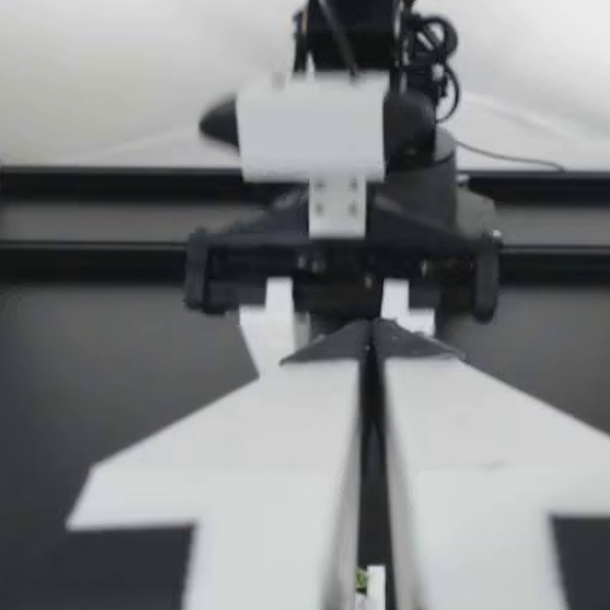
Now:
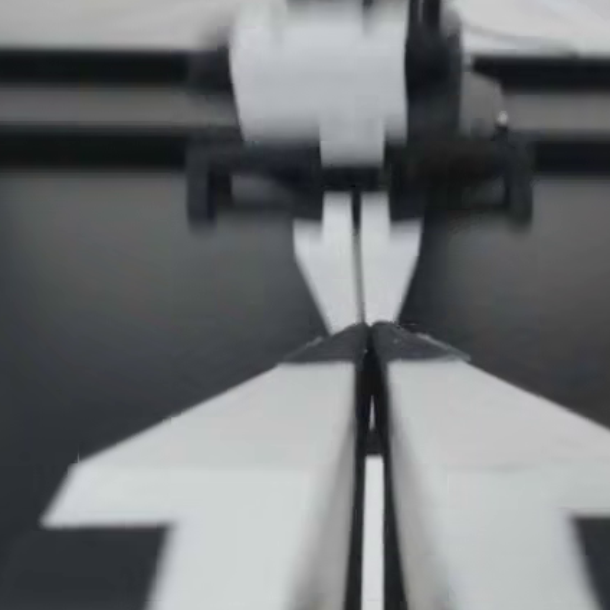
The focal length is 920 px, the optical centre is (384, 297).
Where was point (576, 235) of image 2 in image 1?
[566, 344]
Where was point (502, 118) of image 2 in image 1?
[497, 234]
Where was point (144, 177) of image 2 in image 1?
[154, 291]
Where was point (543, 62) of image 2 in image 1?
[533, 179]
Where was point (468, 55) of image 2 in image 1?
[462, 172]
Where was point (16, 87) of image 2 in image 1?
[34, 205]
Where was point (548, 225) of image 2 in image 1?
[540, 334]
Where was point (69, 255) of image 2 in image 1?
[81, 366]
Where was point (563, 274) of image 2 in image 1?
[554, 382]
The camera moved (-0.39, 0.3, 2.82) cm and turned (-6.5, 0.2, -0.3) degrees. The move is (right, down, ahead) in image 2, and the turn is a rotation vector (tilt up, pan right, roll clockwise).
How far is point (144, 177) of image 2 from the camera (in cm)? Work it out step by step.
Match in image 1: (154, 291)
Lens distortion: small
Without the rotation = (154, 291) rotated by (6.5, -0.2, 0.3) degrees = (149, 185)
Disparity in y = 185 − 177 = 8 px, too small to triangulate
Depth ≈ 70.9 cm
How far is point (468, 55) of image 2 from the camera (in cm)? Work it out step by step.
Match in image 1: (462, 172)
Lens distortion: small
Without the rotation = (462, 172) rotated by (6.5, -0.2, 0.3) degrees = (461, 64)
Disparity in y = 64 − 55 = 9 px, too small to triangulate
Depth ≈ 86.9 cm
